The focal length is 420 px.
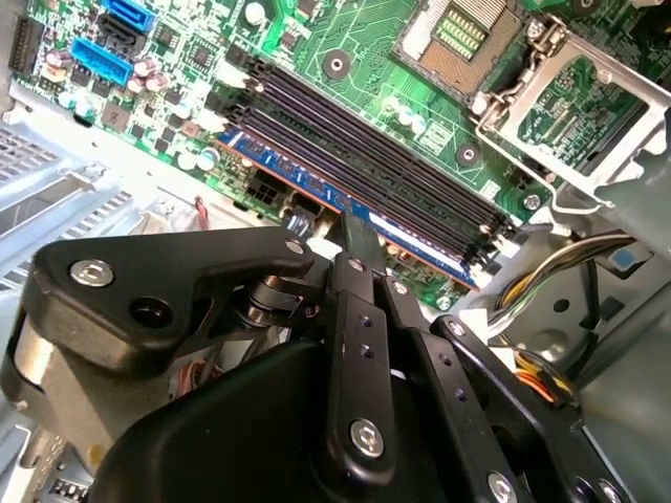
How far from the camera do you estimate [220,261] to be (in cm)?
8.8

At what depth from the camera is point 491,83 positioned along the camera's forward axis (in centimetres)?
18.4

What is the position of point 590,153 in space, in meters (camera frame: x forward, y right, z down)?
(0.199, 0.124, -0.047)

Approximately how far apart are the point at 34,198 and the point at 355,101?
0.14 m

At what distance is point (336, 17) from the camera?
0.17 metres

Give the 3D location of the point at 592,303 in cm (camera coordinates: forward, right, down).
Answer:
(25.1, 15.8, 3.2)

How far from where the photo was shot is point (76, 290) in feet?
0.21

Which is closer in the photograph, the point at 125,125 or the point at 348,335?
the point at 348,335

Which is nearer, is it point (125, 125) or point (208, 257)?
point (208, 257)

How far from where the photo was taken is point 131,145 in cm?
19.6

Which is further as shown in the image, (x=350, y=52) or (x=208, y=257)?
(x=350, y=52)

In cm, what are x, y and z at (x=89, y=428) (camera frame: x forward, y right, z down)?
(6.3, -3.8, 2.7)

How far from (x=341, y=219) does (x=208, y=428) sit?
0.11 meters

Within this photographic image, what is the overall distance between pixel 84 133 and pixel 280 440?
200 millimetres

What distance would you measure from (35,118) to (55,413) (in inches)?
7.37

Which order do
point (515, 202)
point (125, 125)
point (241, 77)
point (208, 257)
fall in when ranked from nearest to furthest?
point (208, 257)
point (241, 77)
point (125, 125)
point (515, 202)

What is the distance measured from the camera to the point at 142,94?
0.604 feet

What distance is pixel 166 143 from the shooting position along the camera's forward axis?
7.64 inches

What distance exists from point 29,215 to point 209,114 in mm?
77

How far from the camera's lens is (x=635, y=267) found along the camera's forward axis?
0.24m

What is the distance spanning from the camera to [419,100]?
0.19 meters

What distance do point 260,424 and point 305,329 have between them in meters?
0.04

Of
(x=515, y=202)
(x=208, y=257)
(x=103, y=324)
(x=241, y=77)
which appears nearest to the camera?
(x=103, y=324)
